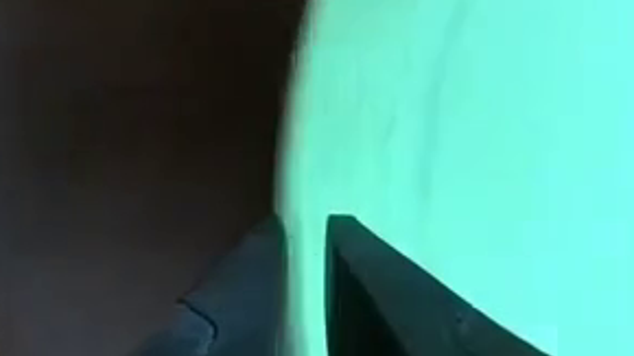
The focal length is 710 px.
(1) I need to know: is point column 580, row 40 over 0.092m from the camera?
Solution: Yes
